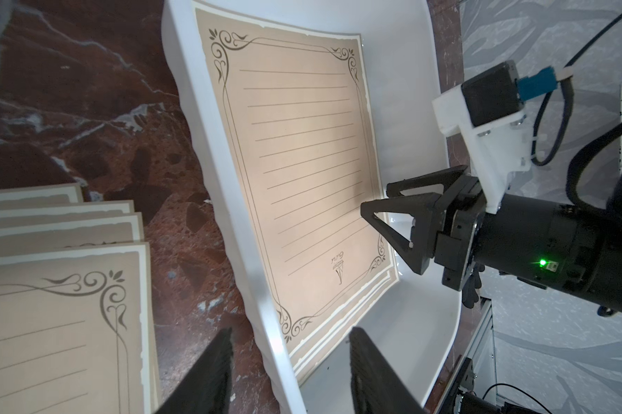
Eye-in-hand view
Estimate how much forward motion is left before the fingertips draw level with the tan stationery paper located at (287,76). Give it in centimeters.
16.3 cm
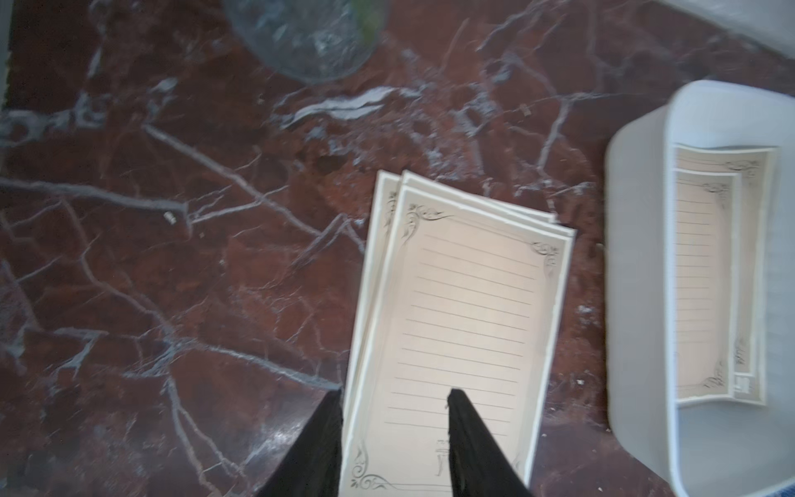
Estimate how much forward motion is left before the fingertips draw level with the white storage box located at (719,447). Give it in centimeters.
11.4 cm
